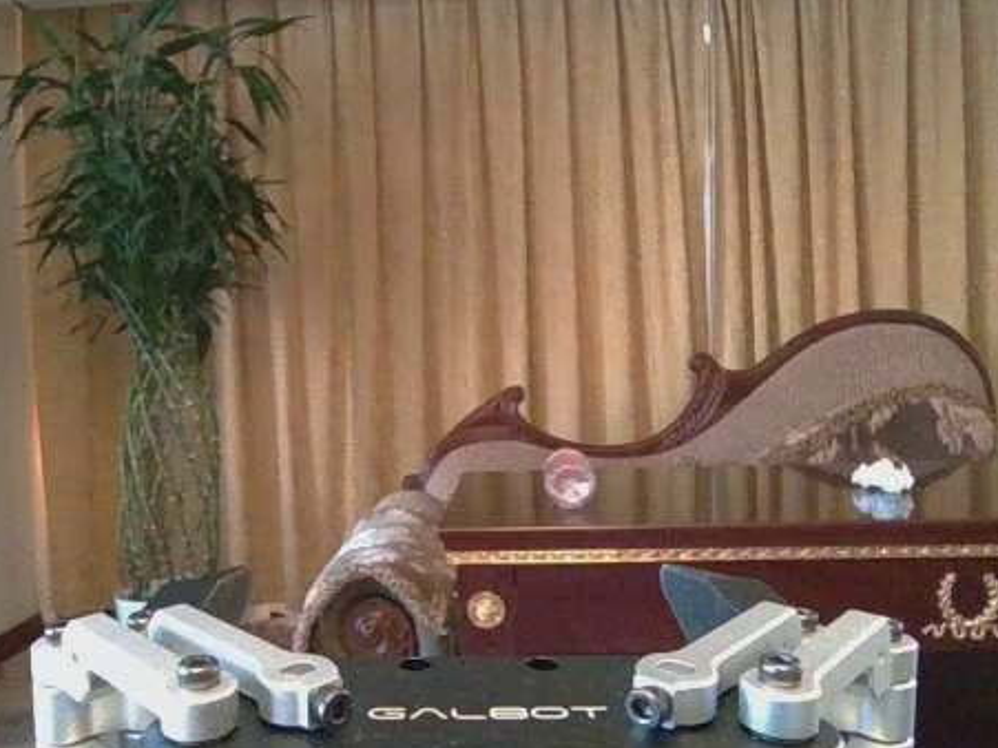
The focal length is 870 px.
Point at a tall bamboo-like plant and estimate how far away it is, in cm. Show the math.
Location: (158, 215)
Edge pixels: (119, 551), (148, 3)
Size in pixels = √((148 - 119)² + (551 - 3)²) = 549 px
Real size ≈ 153.1 cm
Distance = focal length · real size / size in pixels = 870 · 153.1 / 549 = 242.6 cm
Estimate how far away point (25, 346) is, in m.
3.24
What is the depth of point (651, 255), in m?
3.06
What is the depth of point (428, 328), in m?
3.15
